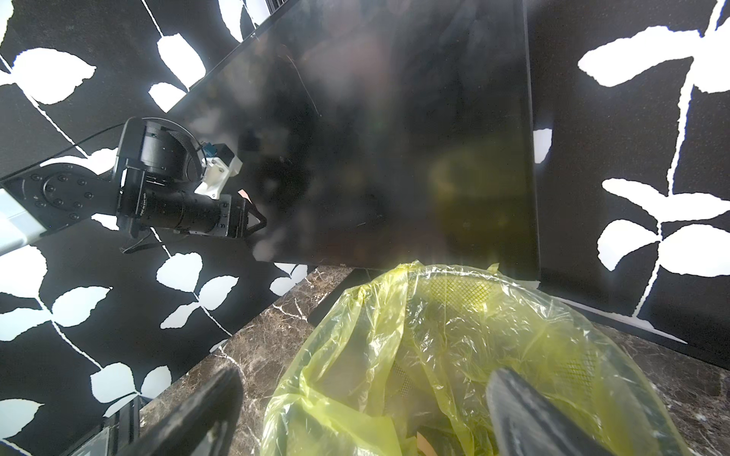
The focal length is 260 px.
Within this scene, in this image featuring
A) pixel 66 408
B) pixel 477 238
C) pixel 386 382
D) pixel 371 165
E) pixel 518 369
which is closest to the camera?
pixel 518 369

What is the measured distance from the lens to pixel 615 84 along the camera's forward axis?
1.035ft

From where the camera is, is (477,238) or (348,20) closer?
(348,20)

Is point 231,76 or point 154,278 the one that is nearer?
point 231,76

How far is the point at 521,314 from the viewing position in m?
0.22

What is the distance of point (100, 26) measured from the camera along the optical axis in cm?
47.6

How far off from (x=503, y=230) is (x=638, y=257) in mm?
289

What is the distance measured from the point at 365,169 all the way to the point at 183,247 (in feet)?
1.76

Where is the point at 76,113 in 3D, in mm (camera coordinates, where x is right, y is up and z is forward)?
(-532, 213, 478)

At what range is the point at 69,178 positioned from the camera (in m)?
0.27

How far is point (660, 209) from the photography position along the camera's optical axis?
0.34m

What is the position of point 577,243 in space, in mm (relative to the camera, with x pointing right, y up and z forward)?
(374, -12, 441)

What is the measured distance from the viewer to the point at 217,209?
0.40m

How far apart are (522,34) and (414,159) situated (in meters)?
0.13

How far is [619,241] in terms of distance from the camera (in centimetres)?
39.4

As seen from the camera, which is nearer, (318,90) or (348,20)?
(348,20)

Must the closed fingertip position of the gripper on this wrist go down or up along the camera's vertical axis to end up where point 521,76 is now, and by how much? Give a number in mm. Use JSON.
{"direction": "up", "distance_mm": 164}

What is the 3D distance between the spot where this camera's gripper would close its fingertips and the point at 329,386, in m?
0.15

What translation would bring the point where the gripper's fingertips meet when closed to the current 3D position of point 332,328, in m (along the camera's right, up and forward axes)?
(-0.028, -0.031, 0.147)

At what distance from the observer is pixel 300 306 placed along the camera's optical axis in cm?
70.0

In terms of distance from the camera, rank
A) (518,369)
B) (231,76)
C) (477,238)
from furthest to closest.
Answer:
(231,76) > (477,238) > (518,369)

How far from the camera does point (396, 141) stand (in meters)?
0.29

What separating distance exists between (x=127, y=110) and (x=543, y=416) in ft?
2.46

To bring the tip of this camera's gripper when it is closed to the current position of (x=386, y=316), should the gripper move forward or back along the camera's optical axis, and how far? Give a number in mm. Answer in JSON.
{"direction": "forward", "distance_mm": 166}

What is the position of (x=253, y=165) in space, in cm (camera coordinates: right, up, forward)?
(-19.0, 11.5, 45.2)

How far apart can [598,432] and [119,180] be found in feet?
1.65

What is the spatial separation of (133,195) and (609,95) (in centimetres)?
60.3
